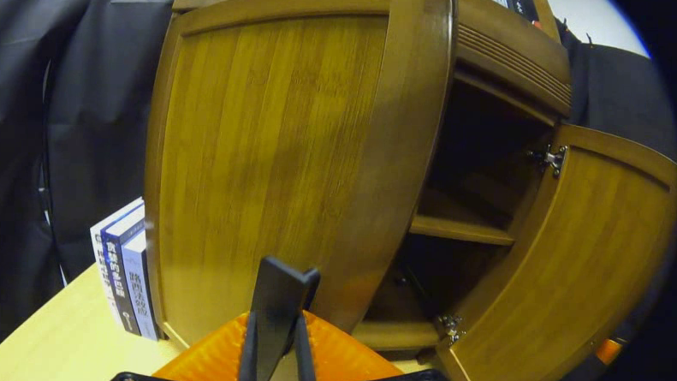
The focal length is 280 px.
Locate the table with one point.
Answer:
[69,359]

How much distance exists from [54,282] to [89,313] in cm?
34.1

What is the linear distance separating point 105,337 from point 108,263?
0.194 m

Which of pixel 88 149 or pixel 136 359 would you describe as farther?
pixel 88 149

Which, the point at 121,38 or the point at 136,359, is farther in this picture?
the point at 121,38

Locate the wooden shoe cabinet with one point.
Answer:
(496, 41)

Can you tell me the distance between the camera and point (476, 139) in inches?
20.55

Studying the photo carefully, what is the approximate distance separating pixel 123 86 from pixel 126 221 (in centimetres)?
37.3

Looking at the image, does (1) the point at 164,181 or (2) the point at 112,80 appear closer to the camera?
(1) the point at 164,181

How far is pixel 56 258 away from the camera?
416 millimetres

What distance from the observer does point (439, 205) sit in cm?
46.5

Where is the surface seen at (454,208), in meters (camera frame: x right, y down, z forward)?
(0.213, 0.036, 0.469)

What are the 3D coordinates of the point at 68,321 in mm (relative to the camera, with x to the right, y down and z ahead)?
(-478, 290, 258)

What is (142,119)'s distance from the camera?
19.05 inches

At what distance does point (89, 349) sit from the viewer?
23.7 cm

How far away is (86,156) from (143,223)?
31.0cm

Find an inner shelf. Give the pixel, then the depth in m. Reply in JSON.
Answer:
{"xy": [464, 228], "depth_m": 0.372}

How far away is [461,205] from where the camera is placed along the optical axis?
50.9 cm

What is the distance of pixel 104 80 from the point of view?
38.8 cm

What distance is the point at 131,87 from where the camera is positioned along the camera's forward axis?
0.437 metres
